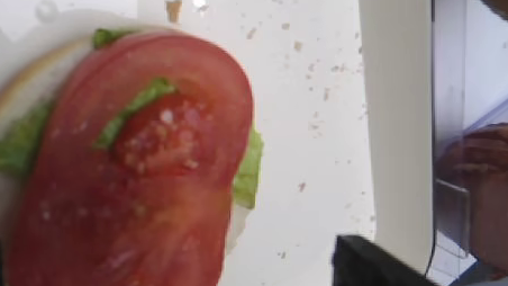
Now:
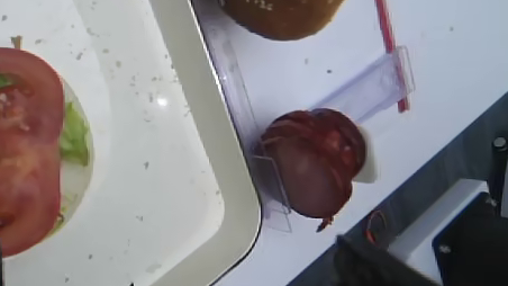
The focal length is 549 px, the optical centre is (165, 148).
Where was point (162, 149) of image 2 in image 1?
[324, 164]
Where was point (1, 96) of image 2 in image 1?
[165, 114]
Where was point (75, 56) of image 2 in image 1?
[246, 34]
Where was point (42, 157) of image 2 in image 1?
[208, 207]
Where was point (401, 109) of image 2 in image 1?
out of view
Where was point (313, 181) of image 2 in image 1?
out of view
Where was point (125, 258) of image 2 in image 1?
out of view
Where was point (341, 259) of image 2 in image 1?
on the gripper
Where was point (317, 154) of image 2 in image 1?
out of view
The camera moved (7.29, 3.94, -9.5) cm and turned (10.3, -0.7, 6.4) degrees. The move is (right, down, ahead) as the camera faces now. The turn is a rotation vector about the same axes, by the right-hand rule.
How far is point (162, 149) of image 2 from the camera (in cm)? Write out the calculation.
In image 1: (324, 164)
Lens distortion: small
Without the rotation = (324, 164) rotated by (-10.3, 0.7, -6.4) degrees = (341, 246)
Shift in x = 341 - 162 = 179 px
Pixels from centre = 341 - 165 = 176 px
Depth = (focal length * move right - pixels from centre * move ahead) / shift = (549 * 7.29 - 176 * (-9.5)) / 179 = (4002.21 - (-1672)) / 179 = 5674.21 / 179 = 31.7 cm
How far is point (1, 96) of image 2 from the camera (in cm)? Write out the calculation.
In image 1: (165, 114)
Lens distortion: small
Without the rotation = (165, 114) rotated by (-10.3, 0.7, -6.4) degrees = (173, 213)
Shift in x = 173 - 1 = 172 px
Pixels from centre = 173 - 165 = 8 px
Depth = (focal length * move right - pixels from centre * move ahead) / shift = (549 * 7.29 - 8 * (-9.5)) / 172 = (4002.21 - (-76)) / 172 = 4078.21 / 172 = 23.7 cm
